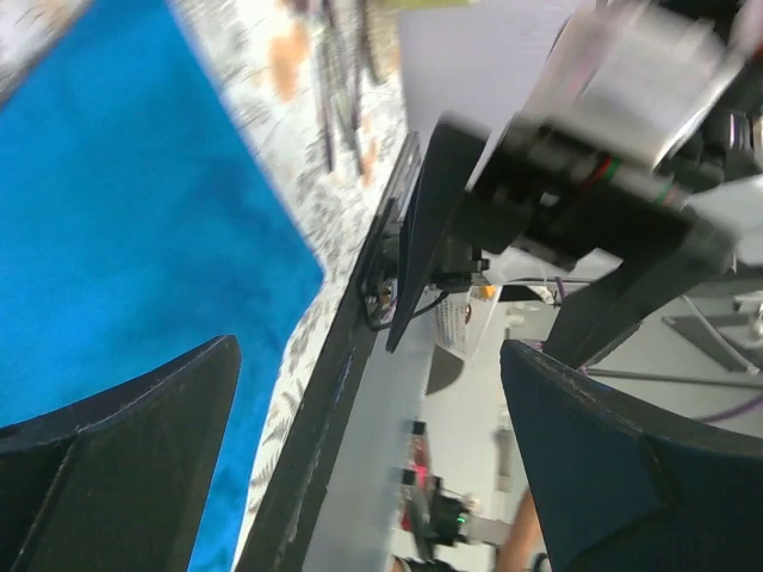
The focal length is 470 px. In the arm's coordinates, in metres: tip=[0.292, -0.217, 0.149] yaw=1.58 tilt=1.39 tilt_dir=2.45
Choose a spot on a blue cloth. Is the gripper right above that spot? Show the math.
Blue cloth: pixel (149, 243)
Where the gripper would land: (59, 331)
Offset right in the image ≈ 0.048 m
Offset up in the image ≈ 0.039 m
Image right, in the arm's axes = (cos(yaw), sin(yaw)) = (cos(1.58), sin(1.58)) = (-0.009, 1.000)
Image up, in the arm's axes = (-sin(yaw), cos(yaw)) = (-1.000, -0.009)
Move = offset right × image right + offset up × image up = 0.048 × (-0.009, 1.000) + 0.039 × (-1.000, -0.009) = (-0.039, 0.048) m
New position = tip + move = (0.292, -0.217) + (-0.039, 0.048) = (0.253, -0.169) m
Length of the move = √((-0.039)² + 0.048²) = 0.062 m
Lined up (within 0.02 m)? 0.062 ≥ 0.02, so no
